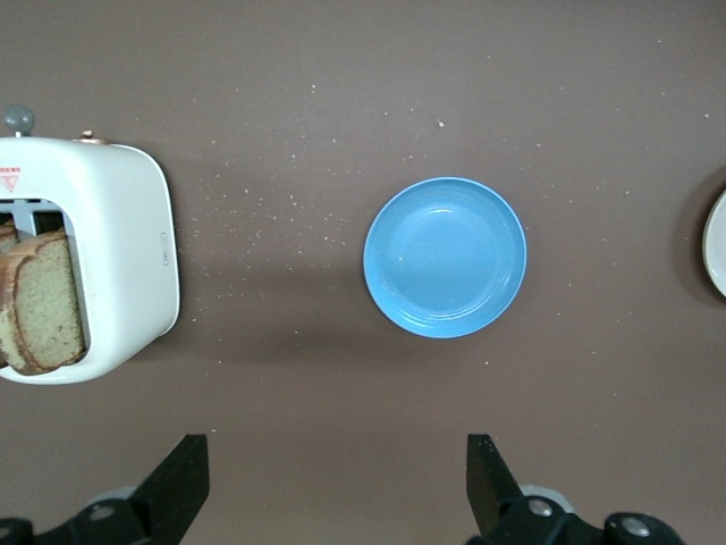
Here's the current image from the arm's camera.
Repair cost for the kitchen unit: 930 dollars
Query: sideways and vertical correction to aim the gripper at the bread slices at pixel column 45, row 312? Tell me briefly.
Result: You'd go 9.9 inches left and 0.7 inches up.
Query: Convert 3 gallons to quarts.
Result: 12 quarts
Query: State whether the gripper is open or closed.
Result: Open
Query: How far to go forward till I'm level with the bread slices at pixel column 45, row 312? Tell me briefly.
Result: 7.5 inches.
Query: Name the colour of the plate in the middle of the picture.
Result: Blue
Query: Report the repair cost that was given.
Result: The repair cost is 930 dollars.
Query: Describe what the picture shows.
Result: A white toaster holding bread sits on a brown, crumb-speckled surface near a round blue plate, with part of a white object at the right edge and two black gripper fingers at the bottom.
